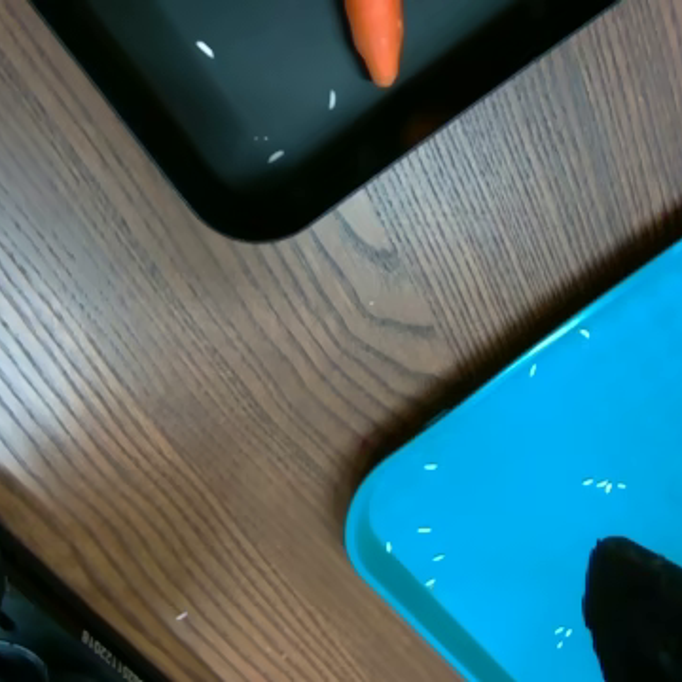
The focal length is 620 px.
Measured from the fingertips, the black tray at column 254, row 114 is 16.1 cm away.
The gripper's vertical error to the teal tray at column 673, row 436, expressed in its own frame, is 9.8 cm down.
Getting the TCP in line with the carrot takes 2.6 cm to the right and 7.4 cm up.
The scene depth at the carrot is 19.1 cm.
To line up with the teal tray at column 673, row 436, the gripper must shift right.
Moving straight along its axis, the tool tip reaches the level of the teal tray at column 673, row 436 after 17.4 cm.
